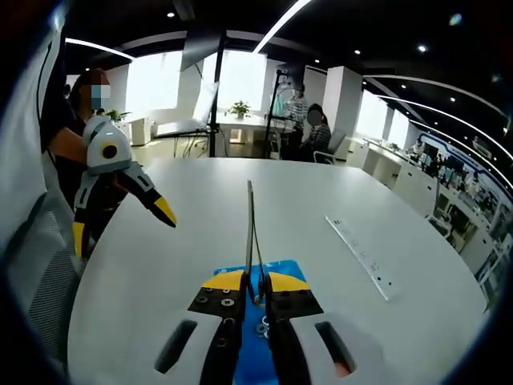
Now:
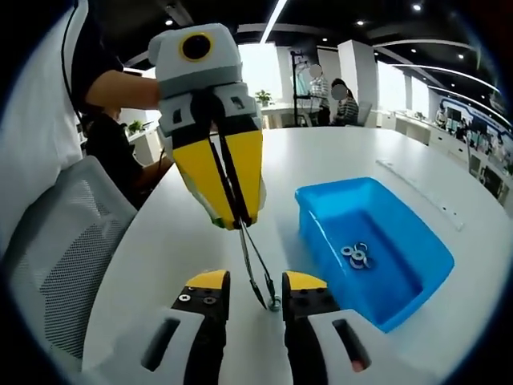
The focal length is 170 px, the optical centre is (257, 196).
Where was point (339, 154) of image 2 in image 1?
[286, 204]
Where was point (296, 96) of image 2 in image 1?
[271, 116]
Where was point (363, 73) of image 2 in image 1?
[346, 100]
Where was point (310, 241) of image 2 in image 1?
hidden
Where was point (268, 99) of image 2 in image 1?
[245, 111]
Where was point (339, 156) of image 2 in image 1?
[285, 207]
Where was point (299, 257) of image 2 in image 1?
hidden
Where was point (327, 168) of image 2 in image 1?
[266, 224]
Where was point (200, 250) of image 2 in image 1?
[141, 297]
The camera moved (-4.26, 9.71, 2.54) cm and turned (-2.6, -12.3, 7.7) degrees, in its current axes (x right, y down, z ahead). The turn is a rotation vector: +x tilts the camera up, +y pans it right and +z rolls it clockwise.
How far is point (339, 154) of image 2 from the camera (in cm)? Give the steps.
Same point in image 1: (286, 204)
Lens distortion: too large to triangulate
Estimated depth ~ 40.8 cm
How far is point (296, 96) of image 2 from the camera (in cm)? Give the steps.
Same point in image 1: (271, 116)
Lens distortion: too large to triangulate
Estimated depth ~ 159.8 cm
